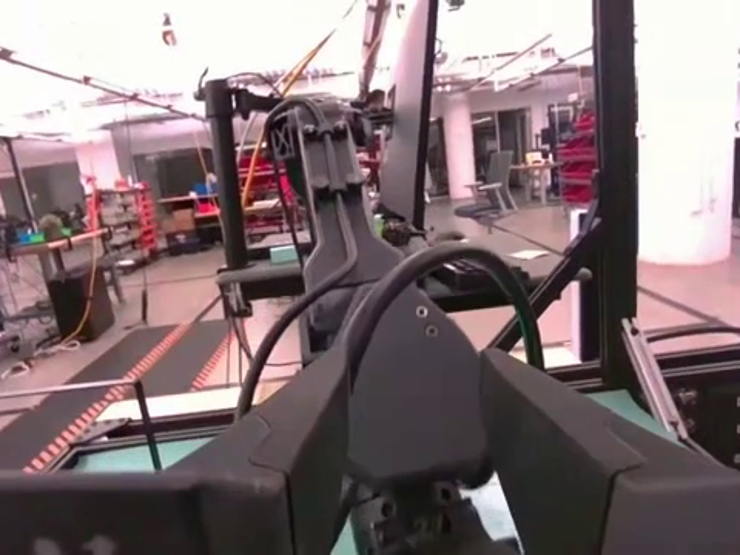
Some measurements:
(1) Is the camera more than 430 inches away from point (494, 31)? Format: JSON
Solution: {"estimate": false}
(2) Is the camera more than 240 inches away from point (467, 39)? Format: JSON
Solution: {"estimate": false}
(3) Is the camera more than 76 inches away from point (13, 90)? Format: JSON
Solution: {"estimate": true}
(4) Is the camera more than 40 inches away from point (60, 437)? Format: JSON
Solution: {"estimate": true}
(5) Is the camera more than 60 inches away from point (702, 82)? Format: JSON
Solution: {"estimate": true}
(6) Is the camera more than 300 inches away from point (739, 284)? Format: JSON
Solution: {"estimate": false}
